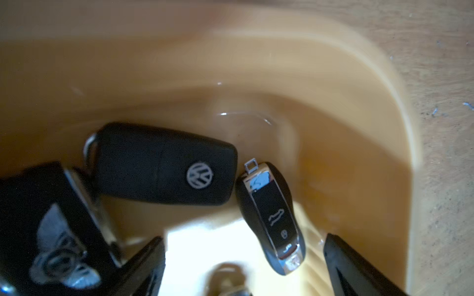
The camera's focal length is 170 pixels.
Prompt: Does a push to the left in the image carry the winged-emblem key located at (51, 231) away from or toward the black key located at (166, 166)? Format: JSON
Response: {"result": "away from"}

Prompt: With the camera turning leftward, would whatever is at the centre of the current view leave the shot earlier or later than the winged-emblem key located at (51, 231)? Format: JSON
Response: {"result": "earlier"}

